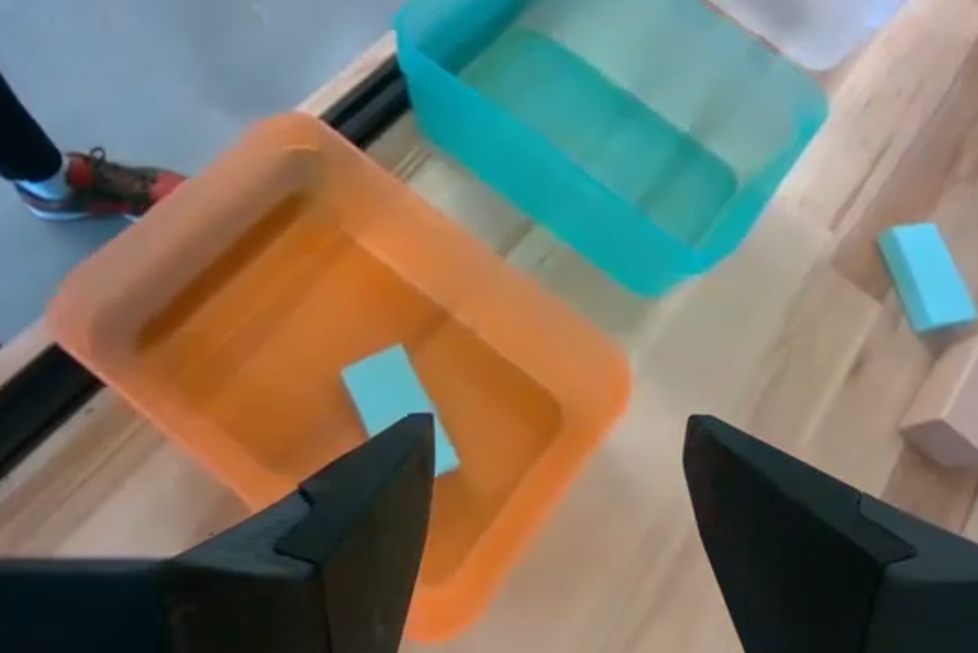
from the camera's view, the tan block at [962, 399] is, relative to the orange tray at [158, 279], on the right.
To place the green tray at [753, 112] at the teal block at [926, 276], the robot would have to move it horizontally to the right in the image.
The vertical direction in the picture that takes the green tray at [753, 112] to the teal block at [926, 276] is down.
Vertical direction in the photo, the green tray at [753, 112] to the orange tray at [158, 279]: down.
The orange tray at [158, 279] is the target; the vertical direction the tan block at [962, 399] needs to travel in the image is up.
